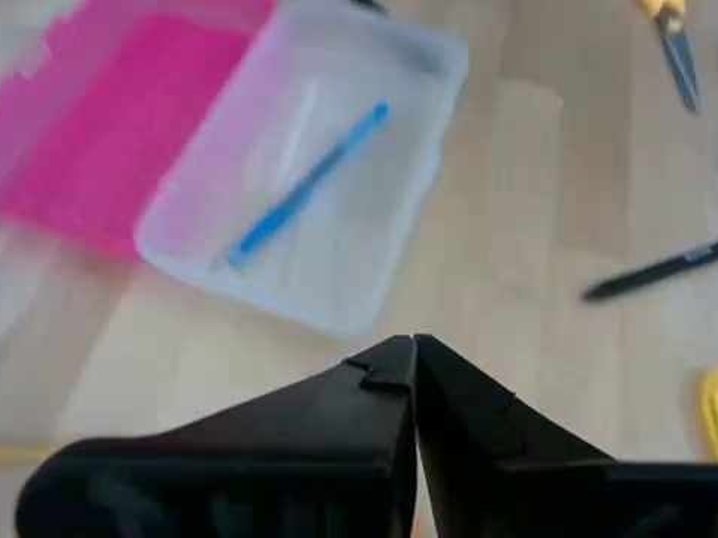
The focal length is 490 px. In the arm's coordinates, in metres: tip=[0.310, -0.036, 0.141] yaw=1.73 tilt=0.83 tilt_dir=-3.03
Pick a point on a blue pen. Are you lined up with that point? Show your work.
Blue pen: at (267, 226)
Going straight down, the gripper lands at: (358, 449)
Error right in the picture ≈ -0.054 m
Error up in the picture ≈ 0.125 m
Picture right, in the arm's axes = (cos(yaw), sin(yaw)) = (cos(1.73), sin(1.73)) = (-0.159, 0.987)
Picture up, in the arm's axes = (-sin(yaw), cos(yaw)) = (-0.987, -0.159)
Move = error right · picture right + error up · picture up = -0.054 · (-0.159, 0.987) + 0.125 · (-0.987, -0.159) = (-0.115, -0.073) m
Target = tip + move = (0.310, -0.036) + (-0.115, -0.073) = (0.195, -0.109) m
Length of the move = √((-0.115)² + (-0.073)²) = 0.136 m
Lined up (within 0.02 m)? 0.136 ≥ 0.02, so no
